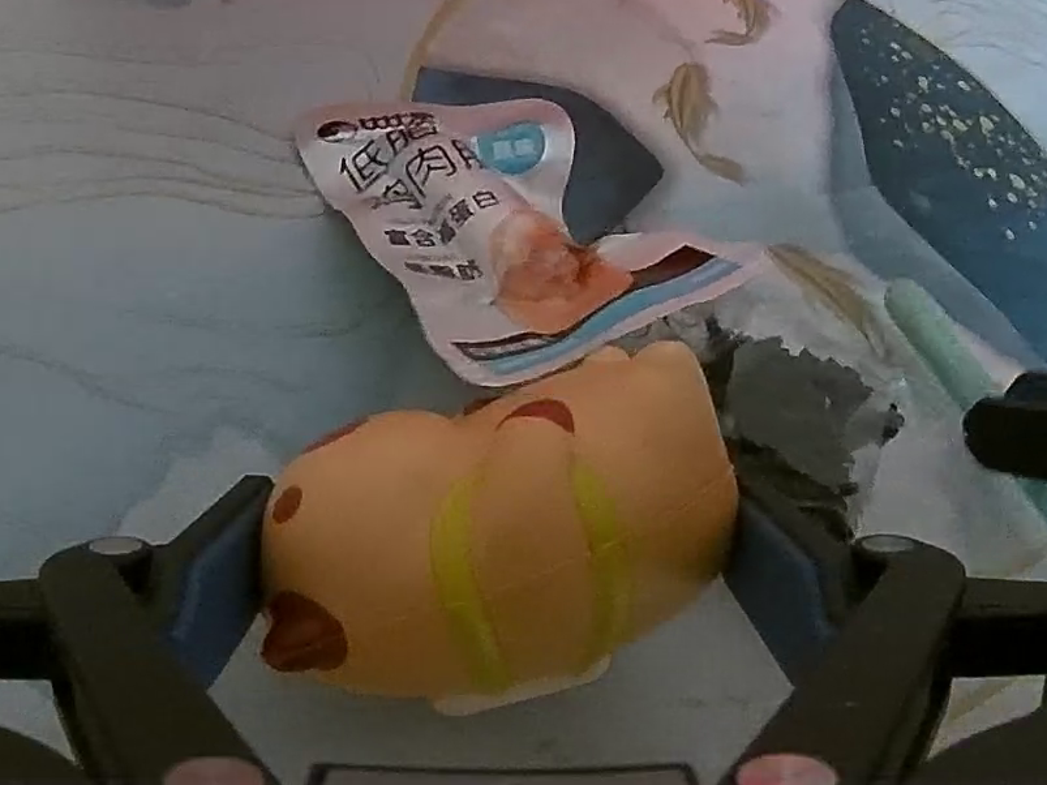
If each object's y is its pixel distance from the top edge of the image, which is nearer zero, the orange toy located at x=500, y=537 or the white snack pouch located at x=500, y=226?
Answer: the white snack pouch
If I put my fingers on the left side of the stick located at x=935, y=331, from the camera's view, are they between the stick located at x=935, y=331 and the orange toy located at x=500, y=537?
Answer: yes
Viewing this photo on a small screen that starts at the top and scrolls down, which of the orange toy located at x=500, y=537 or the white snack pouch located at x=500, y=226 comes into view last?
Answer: the orange toy
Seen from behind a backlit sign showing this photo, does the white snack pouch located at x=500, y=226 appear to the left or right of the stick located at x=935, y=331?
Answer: right
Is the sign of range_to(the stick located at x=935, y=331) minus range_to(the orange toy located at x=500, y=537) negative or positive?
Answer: positive
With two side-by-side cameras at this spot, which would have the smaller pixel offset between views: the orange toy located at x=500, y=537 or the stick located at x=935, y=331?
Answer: the stick
